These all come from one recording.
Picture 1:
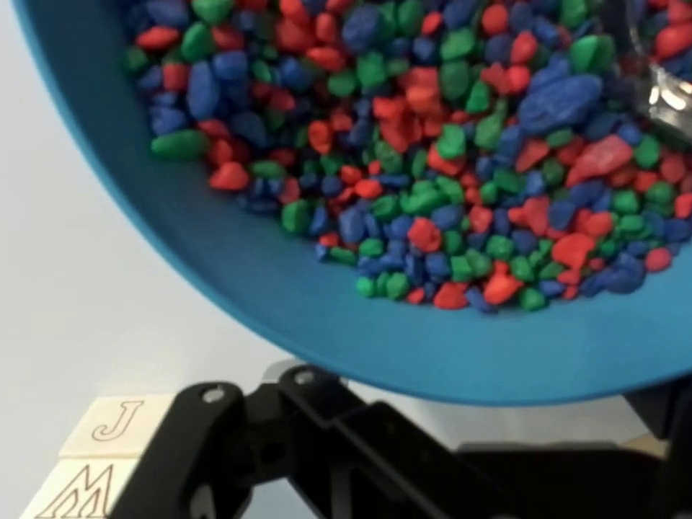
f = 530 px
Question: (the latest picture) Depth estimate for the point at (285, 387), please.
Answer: 11.5 centimeters

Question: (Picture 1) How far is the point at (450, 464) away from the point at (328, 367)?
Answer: 3.9 centimeters

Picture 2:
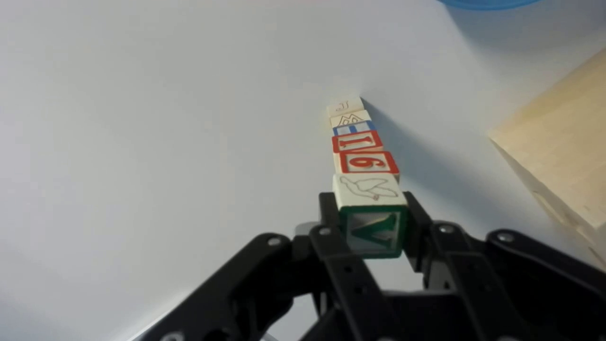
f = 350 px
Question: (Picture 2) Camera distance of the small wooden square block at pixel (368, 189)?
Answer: 16.1 centimeters

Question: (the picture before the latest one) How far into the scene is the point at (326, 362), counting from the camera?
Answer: 11.3 centimeters

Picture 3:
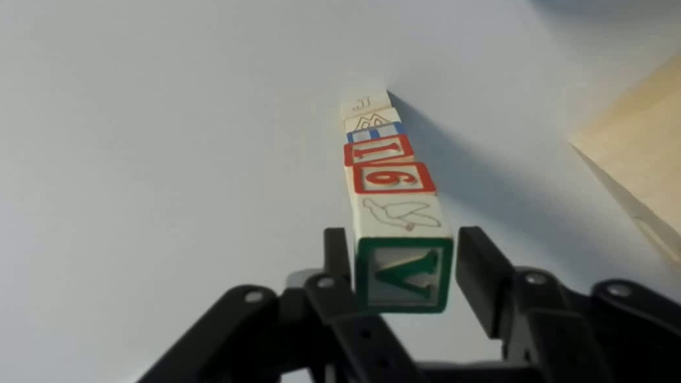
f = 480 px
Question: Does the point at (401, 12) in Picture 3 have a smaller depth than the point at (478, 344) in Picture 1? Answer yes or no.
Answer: no

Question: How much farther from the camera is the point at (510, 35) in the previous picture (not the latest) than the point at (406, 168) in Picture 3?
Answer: 9.2 centimeters

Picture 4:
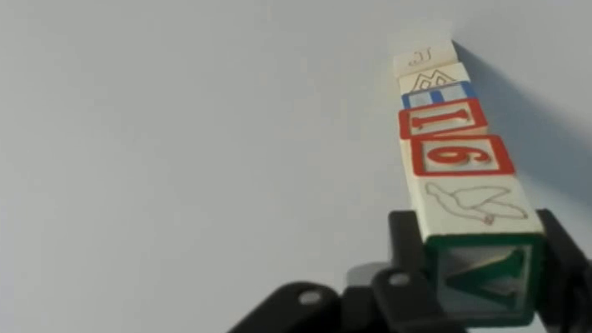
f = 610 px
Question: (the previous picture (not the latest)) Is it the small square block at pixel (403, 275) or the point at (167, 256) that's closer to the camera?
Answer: the small square block at pixel (403, 275)

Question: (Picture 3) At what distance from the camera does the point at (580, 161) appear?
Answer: 33.8 centimeters

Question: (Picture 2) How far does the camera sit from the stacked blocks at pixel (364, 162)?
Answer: 19.0 centimeters

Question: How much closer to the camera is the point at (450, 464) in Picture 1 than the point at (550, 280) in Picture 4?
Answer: 5.6 centimeters

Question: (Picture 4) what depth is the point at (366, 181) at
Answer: 34.6 centimeters

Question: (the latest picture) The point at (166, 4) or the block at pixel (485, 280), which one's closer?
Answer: the block at pixel (485, 280)

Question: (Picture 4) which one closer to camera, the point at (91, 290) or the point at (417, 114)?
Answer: the point at (417, 114)

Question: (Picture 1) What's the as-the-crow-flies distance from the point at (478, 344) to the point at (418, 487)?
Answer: 5.9 centimeters

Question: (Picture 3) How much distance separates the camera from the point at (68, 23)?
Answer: 28.0 centimeters

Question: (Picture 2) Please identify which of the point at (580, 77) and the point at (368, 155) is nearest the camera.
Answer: the point at (368, 155)

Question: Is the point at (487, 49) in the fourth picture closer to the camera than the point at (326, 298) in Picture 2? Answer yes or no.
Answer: no

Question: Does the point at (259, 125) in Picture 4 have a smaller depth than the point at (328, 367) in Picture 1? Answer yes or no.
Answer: no

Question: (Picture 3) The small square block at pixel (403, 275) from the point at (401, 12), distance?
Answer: 18.3 centimeters

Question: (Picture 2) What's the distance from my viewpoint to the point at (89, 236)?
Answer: 39.2 centimeters

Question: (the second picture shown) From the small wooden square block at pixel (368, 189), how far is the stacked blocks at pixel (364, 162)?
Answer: 3.3 centimeters

